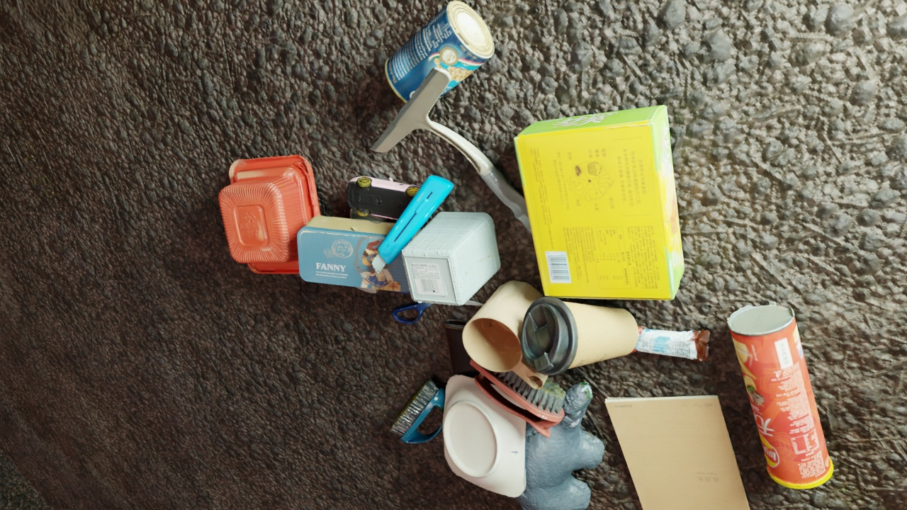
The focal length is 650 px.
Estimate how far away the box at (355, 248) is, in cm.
92.3
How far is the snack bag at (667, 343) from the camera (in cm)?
81.3
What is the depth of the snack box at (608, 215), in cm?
74.5
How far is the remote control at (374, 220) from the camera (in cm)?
97.5
